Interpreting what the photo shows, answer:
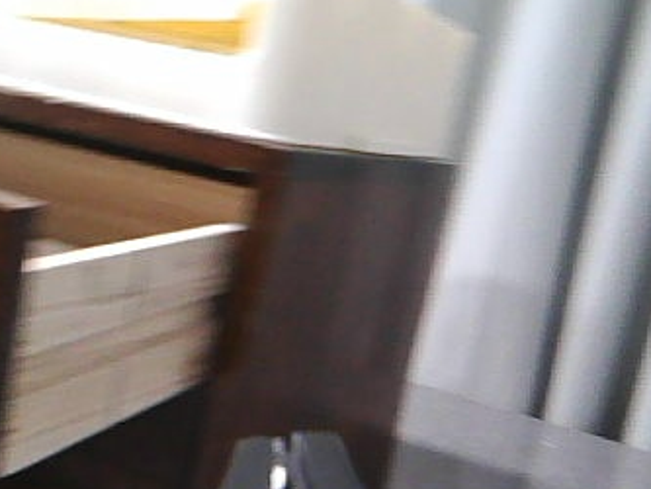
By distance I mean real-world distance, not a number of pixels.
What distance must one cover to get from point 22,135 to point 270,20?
0.513 feet

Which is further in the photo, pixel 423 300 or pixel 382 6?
pixel 423 300

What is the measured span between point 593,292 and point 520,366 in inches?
3.60

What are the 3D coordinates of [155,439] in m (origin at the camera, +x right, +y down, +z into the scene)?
(-0.067, 0.077, 0.377)

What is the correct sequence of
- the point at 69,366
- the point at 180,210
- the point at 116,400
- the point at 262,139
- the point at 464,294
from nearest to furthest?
1. the point at 69,366
2. the point at 116,400
3. the point at 262,139
4. the point at 180,210
5. the point at 464,294

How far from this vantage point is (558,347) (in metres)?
0.856

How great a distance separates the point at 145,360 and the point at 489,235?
1.835 feet

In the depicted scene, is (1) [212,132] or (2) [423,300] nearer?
(1) [212,132]

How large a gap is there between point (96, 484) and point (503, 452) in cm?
40.1

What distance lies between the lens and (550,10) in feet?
2.735

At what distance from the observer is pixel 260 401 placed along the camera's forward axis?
391 millimetres

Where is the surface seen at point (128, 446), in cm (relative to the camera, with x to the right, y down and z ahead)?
(-7.9, 8.1, 38.3)

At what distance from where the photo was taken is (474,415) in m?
0.797

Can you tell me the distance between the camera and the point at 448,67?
539 mm

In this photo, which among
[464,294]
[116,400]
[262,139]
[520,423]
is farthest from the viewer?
[464,294]

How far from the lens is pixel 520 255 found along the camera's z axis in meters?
0.837

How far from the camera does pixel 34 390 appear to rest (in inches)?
10.55

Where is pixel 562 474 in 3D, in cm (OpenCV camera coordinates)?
(17.0, 16.5, 69.7)

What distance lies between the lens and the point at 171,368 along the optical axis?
342mm

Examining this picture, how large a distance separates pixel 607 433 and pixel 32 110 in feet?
2.027

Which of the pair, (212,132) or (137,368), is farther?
(212,132)

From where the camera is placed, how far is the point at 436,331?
869mm

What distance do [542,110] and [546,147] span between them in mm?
32
